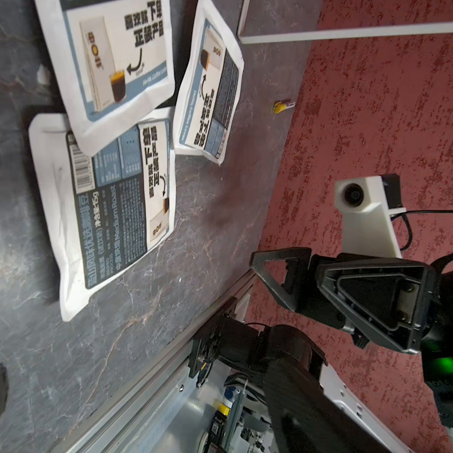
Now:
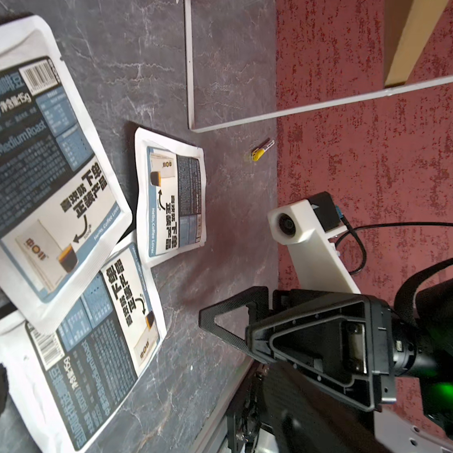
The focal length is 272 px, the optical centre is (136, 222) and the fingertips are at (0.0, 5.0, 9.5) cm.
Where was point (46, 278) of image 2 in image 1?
[96, 91]
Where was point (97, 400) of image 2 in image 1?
[113, 249]
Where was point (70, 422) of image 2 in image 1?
[87, 257]
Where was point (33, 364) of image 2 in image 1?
[66, 180]
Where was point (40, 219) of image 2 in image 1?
[105, 19]
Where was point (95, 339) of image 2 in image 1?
[122, 191]
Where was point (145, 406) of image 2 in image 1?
[139, 292]
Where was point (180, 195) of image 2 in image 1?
[218, 95]
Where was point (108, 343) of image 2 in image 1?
[131, 202]
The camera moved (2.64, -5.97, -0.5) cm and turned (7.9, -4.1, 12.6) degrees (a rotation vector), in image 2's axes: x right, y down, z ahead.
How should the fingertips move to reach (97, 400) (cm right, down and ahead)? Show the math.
Same point in image 1: (113, 249)
Lens distortion: small, but non-square pixels can throw off triangulation
Depth by eye ≈ 15.9 cm
Right of the camera ≈ -2.3 cm
Down from the camera ≈ 9.7 cm
Offset = (right, down, depth) − fingertips = (-2.3, 9.7, 15.9) − (0.0, 5.0, 9.5) = (-2.3, 4.7, 6.4) cm
Between the fingers? no
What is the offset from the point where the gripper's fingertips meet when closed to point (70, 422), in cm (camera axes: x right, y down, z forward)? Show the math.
Same point in image 1: (87, 257)
Lens distortion: small, but non-square pixels can throw off triangulation
Depth by eye ≈ 14.6 cm
Right of the camera ≈ -3.5 cm
Down from the camera ≈ 10.1 cm
Offset = (right, down, depth) − fingertips = (-3.5, 10.1, 14.6) − (0.0, 5.0, 9.5) = (-3.5, 5.1, 5.1) cm
Between the fingers? no
